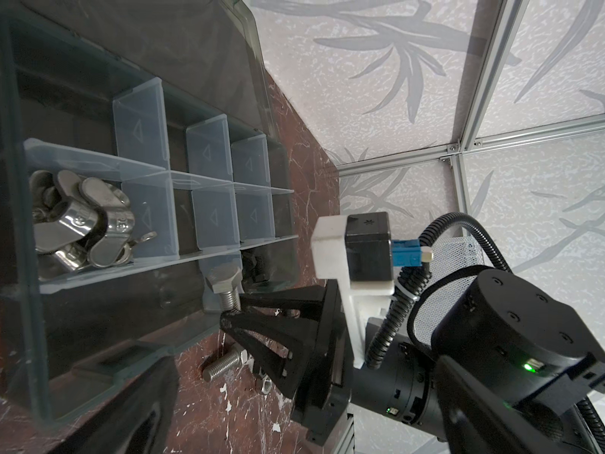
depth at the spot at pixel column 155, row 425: 8.4 cm
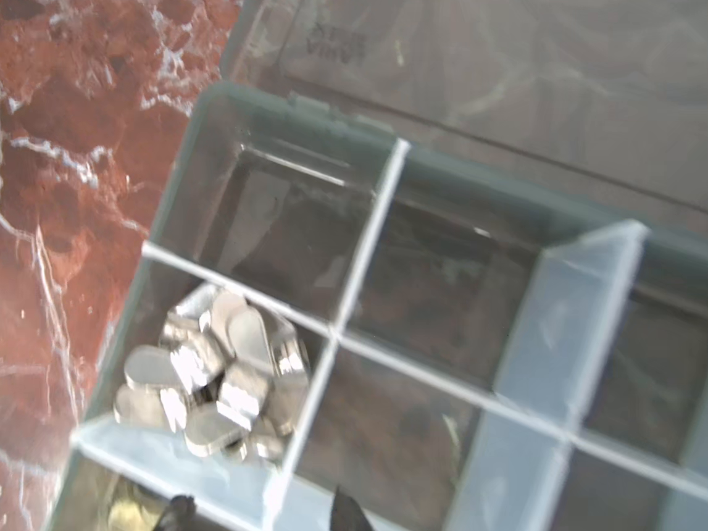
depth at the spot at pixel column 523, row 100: 20.8 cm
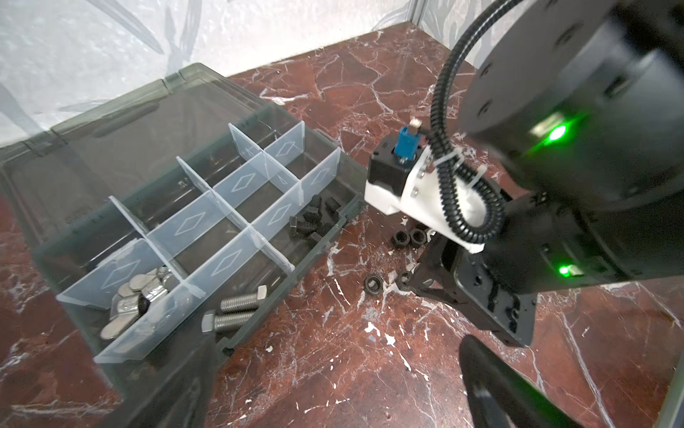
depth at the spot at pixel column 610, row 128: 7.1 cm
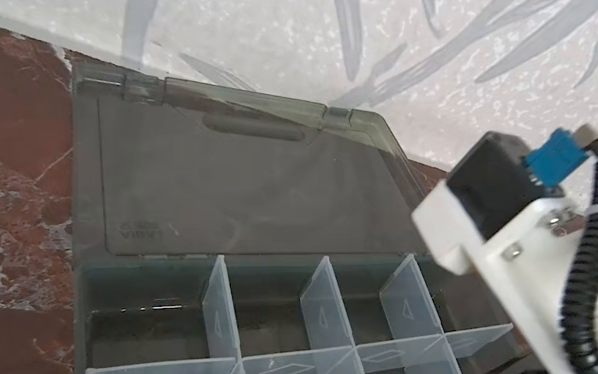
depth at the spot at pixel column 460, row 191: 17.7 cm
